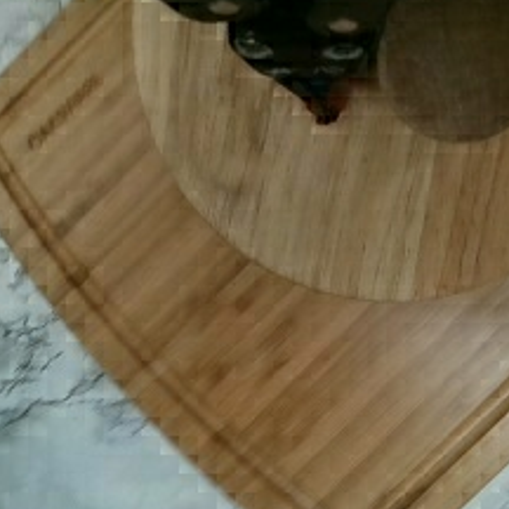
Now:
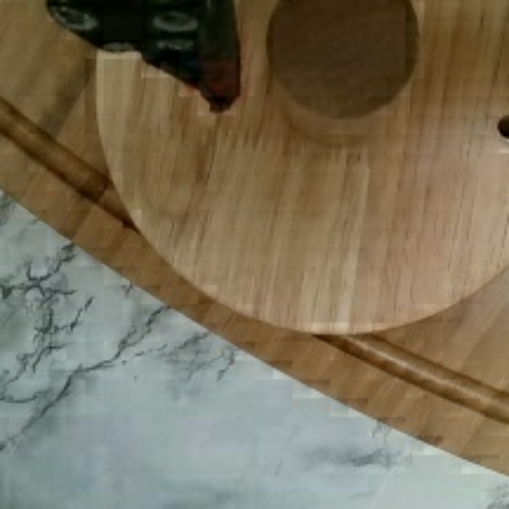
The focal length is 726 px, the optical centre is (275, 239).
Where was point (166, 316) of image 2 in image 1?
[106, 380]
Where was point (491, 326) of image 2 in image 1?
[322, 450]
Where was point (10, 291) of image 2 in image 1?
[9, 332]
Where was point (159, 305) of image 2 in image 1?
[101, 370]
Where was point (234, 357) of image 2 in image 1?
[145, 423]
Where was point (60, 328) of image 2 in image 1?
[34, 368]
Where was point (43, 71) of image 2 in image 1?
[68, 191]
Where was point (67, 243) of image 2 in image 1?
[52, 310]
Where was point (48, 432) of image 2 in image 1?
[5, 440]
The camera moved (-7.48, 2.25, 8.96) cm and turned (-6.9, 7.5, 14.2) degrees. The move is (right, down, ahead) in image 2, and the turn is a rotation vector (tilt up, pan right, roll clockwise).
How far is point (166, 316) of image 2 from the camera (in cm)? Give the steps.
Match in image 1: (106, 380)
Lens distortion: small
With the camera's turn undone = (106, 380) rotated by (6.9, -7.5, -14.2) degrees = (38, 345)
Disparity in x = 38 - 166 = -128 px
Pixels from centre = 38 - 275 = -237 px
Depth = (focal length · move right - pixels from centre · move ahead) / disparity = (726 · (-7.48) - (-237) · 8.96) / (-128) = (-5430.48 - (-2123.52)) / (-128) = -3306.96 / (-128) = 25.8 cm
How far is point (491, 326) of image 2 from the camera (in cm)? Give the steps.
Match in image 1: (322, 450)
Lens distortion: small
With the camera's turn undone = (322, 450) rotated by (6.9, -7.5, -14.2) degrees = (266, 352)
Disparity in x = 266 - 491 = -225 px
Pixels from centre = 266 - 275 = -9 px
Depth = (focal length · move right - pixels from centre · move ahead) / disparity = (726 · (-7.48) - (-9) · 8.96) / (-225) = (-5430.48 - (-80.64)) / (-225) = -5349.84 / (-225) = 23.8 cm
